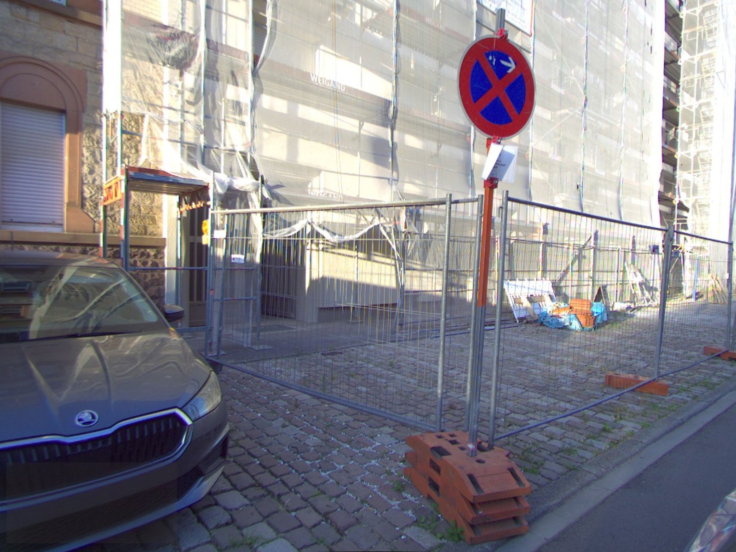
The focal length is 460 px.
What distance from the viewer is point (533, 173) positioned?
15023 mm

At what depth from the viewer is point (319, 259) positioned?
32.6ft

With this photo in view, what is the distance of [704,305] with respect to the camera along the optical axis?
16943 millimetres

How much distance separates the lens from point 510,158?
2835 mm

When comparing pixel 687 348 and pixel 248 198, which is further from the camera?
pixel 687 348

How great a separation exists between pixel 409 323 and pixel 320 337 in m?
2.07

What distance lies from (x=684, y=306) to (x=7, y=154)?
19213 millimetres

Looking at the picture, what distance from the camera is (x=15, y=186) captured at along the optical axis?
6.82 metres

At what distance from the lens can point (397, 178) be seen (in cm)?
925

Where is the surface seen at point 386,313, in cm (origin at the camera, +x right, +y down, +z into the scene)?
(46, 89, 1129)

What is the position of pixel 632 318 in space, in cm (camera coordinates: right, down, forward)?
(710, 109, 1218)

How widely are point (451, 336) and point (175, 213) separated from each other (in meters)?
5.43

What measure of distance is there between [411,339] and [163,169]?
4817mm

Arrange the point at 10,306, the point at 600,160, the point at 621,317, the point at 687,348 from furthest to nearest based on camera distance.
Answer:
the point at 600,160 → the point at 621,317 → the point at 687,348 → the point at 10,306

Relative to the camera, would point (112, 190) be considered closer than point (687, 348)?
Yes

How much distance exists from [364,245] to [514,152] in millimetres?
7844

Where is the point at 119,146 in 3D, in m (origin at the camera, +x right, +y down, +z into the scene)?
(-4.05, -2.03, 7.49)

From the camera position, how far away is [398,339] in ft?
26.7

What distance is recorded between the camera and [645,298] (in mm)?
17049

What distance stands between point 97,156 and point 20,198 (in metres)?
1.21

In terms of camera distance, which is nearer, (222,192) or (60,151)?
(222,192)

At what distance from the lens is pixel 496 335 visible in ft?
29.7

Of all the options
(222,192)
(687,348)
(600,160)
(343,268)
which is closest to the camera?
(222,192)
